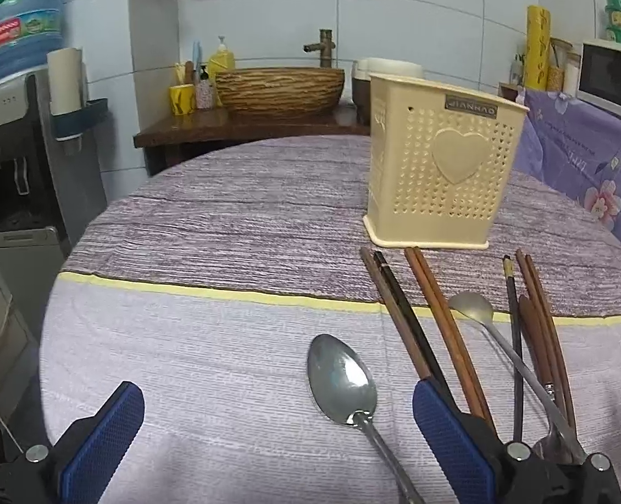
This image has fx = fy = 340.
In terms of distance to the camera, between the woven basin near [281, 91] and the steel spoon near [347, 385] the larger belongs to the woven basin.
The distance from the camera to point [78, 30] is 648 mm.
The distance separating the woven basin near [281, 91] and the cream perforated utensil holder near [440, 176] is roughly 650 mm.
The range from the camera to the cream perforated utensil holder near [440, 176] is 281 mm.
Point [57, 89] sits 560 mm from the camera.
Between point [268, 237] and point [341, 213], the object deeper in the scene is point [341, 213].
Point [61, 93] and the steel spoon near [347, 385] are 854 mm apart.
